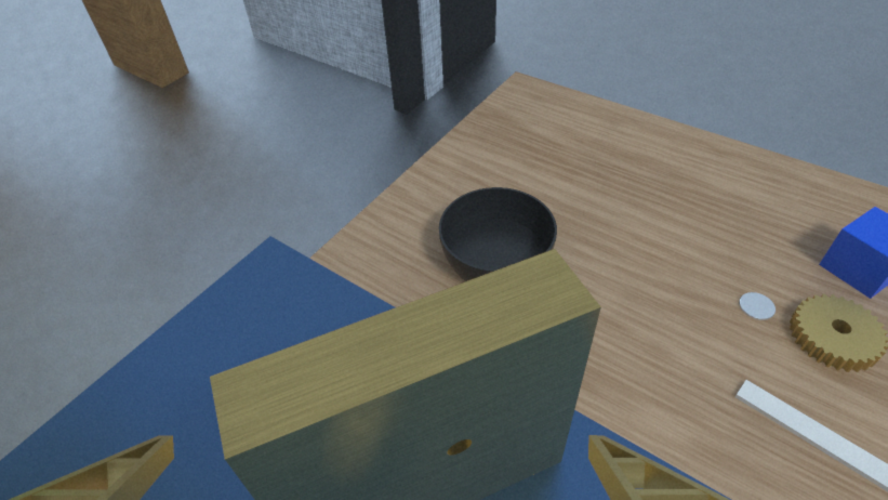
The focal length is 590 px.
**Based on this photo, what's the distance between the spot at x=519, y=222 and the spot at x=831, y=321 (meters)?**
0.211

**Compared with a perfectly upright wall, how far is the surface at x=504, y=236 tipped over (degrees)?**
90

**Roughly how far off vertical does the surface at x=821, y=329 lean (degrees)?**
90

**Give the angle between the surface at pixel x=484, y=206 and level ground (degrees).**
76

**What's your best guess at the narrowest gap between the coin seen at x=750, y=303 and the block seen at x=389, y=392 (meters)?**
0.161

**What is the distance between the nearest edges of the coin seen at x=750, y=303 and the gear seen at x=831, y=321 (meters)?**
0.010

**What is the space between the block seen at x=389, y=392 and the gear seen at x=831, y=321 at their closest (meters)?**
0.172

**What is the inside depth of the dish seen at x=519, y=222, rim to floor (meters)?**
0.026

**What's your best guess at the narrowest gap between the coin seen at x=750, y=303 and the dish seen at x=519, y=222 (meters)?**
0.127

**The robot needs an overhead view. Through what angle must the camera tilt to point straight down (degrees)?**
42

